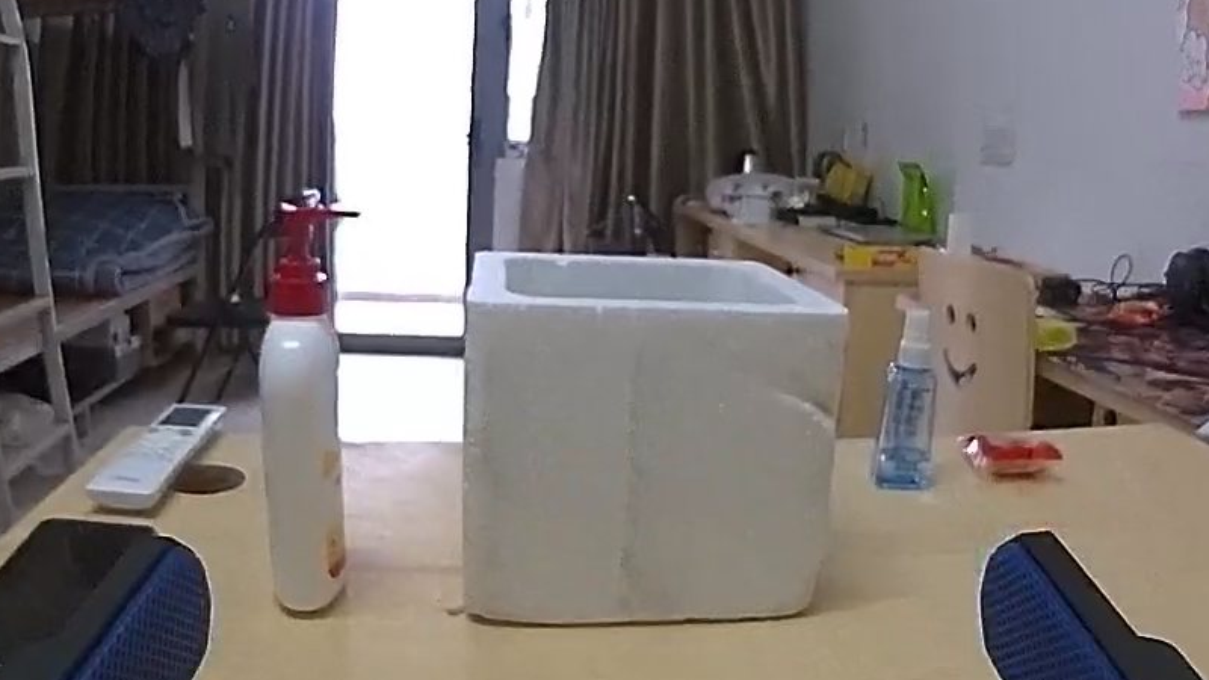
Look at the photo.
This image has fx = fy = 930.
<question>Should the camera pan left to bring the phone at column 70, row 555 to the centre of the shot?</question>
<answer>yes</answer>
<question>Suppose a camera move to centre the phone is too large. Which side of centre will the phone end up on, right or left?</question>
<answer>right</answer>
